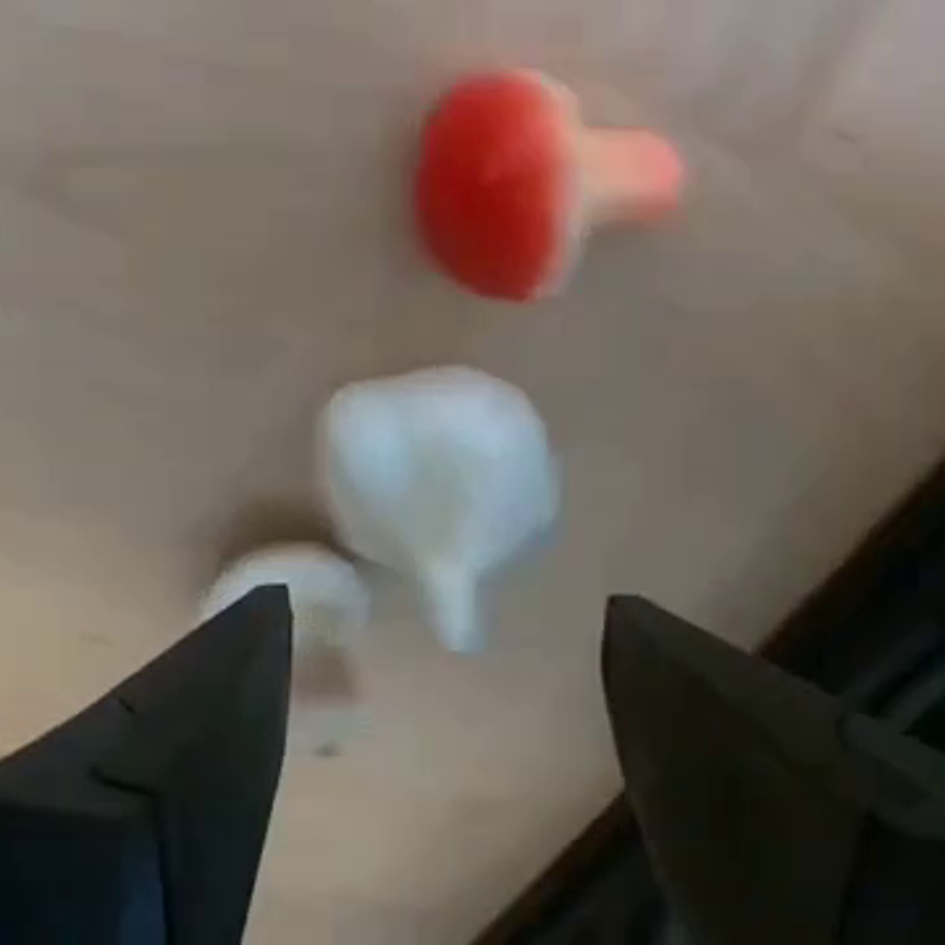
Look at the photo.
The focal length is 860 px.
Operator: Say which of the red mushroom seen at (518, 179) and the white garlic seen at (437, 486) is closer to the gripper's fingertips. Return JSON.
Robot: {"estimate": "white garlic"}
